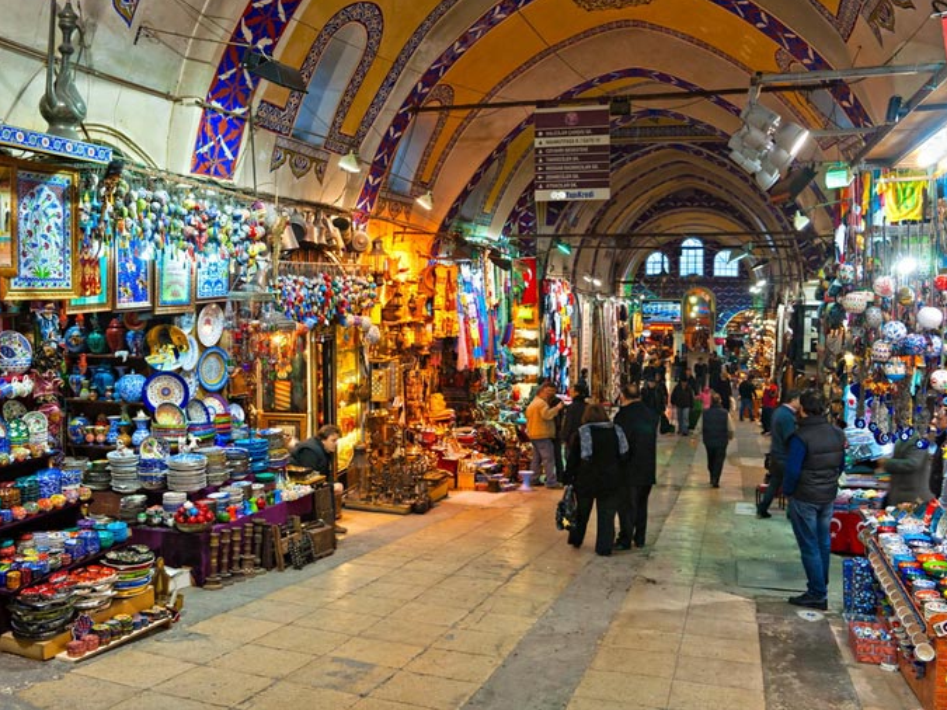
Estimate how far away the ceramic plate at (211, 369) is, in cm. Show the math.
Edge pixels: (214, 346), (213, 392)
Physical size ≈ 39.1 cm
Size in the image = √((214 - 213)² + (392 - 346)²) = 46 px
Focal length ≈ 860 px
Depth = focal length × physical size / size in the image = 860 × 39.1 / 46 = 731.0 cm
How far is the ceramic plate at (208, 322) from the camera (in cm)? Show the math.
Edge pixels: (210, 303), (210, 346)
Physical size ≈ 36.5 cm
Size in the image = 346 - 303 = 43 px
Depth = focal length × physical size / size in the image = 860 × 36.5 / 43 = 730.0 cm
